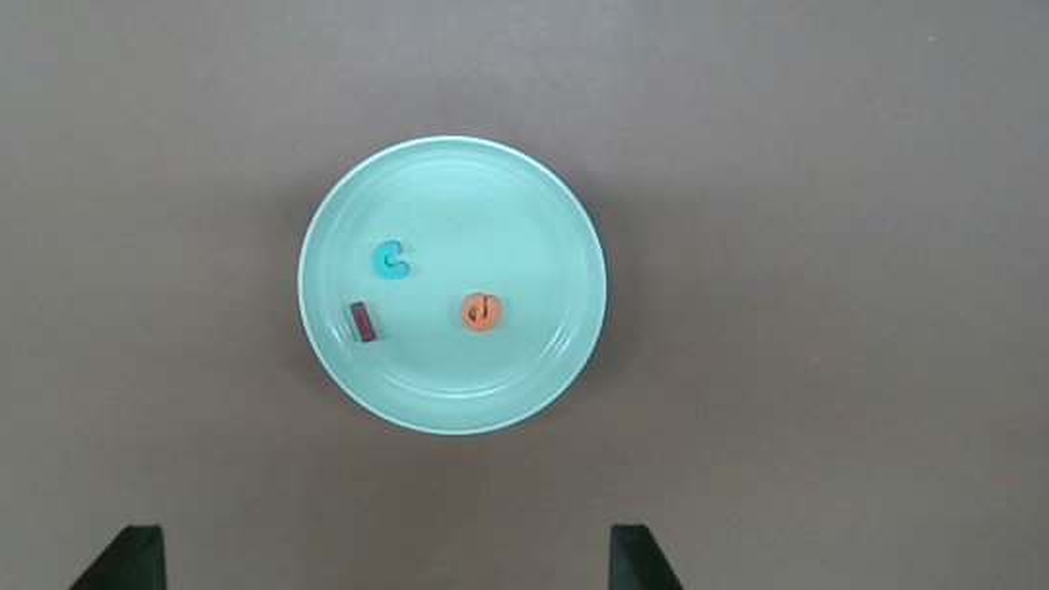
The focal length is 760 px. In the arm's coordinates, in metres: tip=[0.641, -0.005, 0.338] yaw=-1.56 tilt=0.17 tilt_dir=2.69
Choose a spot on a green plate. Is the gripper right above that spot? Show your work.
Green plate: pixel (484, 220)
Spot straight below the gripper: (461, 226)
Offset right in the picture: about 0.015 m
Offset up in the picture: about 0.004 m
Picture right, in the arm's axes = (cos(yaw), sin(yaw)) = (cos(-1.56), sin(-1.56)) = (0.011, -1.000)
Picture up, in the arm's axes = (-sin(yaw), cos(yaw)) = (1.000, 0.011)
Move = offset right * picture right + offset up * picture up = 0.015 * (0.011, -1.000) + 0.004 * (1.000, 0.011) = (0.004, -0.015) m
New position = tip + move = (0.641, -0.005) + (0.004, -0.015) = (0.645, -0.020) m
Distance to move = sqrt(0.004^2 + (-0.015)^2) = 0.016 m
Lined up (within 0.02 m)? 0.016 < 0.02, so yes
